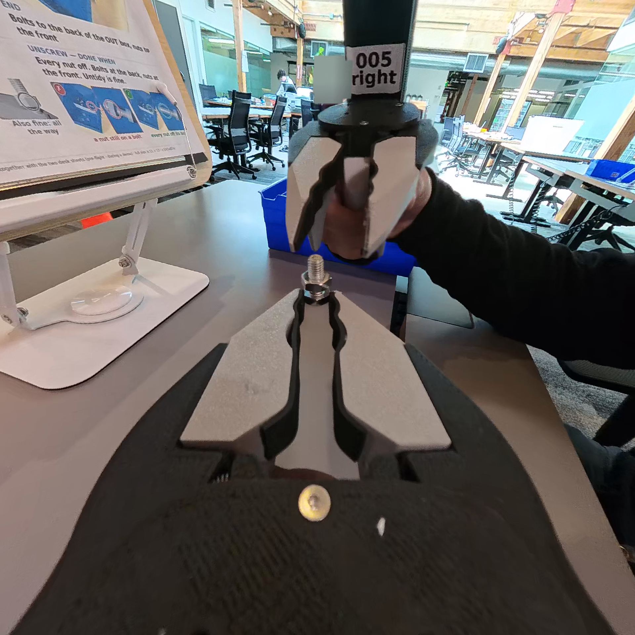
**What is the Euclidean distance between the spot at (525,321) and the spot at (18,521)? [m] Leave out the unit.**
0.479

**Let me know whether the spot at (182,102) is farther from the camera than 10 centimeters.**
yes

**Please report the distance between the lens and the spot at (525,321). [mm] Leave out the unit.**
318

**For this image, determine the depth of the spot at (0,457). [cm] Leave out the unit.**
19.6

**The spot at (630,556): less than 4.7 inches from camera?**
no

